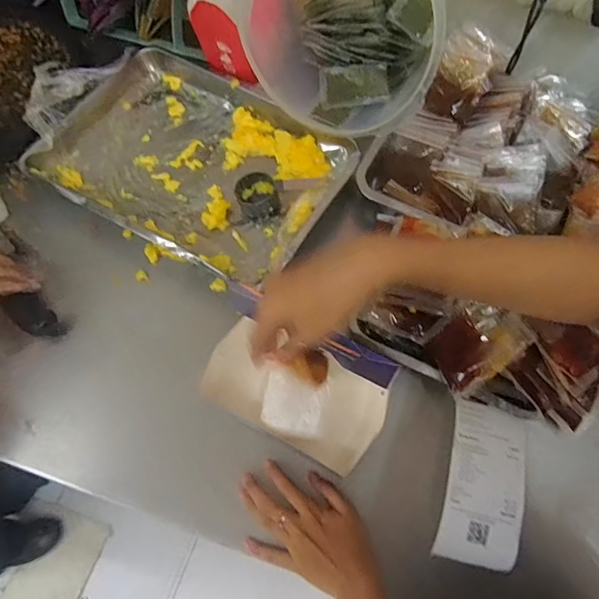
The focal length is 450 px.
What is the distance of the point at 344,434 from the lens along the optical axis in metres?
0.503

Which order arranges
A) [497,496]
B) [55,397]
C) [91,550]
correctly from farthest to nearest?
1. [91,550]
2. [55,397]
3. [497,496]

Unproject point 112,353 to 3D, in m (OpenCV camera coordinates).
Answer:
(-0.222, 0.064, 0.574)

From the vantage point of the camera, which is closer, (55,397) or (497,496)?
(497,496)

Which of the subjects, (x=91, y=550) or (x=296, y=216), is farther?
(x=91, y=550)

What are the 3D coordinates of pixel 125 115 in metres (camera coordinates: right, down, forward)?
(-0.260, -0.282, 0.710)

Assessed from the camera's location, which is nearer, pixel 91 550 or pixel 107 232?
pixel 107 232

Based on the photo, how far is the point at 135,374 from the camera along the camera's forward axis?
0.567 metres

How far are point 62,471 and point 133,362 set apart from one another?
0.133m

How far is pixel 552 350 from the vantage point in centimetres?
45.1

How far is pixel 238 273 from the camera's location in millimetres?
585

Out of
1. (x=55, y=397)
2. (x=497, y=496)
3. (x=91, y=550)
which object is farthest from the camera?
(x=91, y=550)

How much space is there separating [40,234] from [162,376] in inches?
10.54

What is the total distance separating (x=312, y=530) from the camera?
453 millimetres

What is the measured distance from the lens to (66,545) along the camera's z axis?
50.56 inches

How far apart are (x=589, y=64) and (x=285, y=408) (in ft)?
2.323

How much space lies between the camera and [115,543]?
128.1 cm

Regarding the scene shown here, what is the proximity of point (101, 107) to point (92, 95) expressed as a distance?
1.8cm

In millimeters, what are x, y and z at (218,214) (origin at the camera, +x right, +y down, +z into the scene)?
(-106, -117, 622)

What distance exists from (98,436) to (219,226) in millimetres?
290

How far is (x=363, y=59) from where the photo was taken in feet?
2.131

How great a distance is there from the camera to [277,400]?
49.0 cm

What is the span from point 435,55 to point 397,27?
145 millimetres
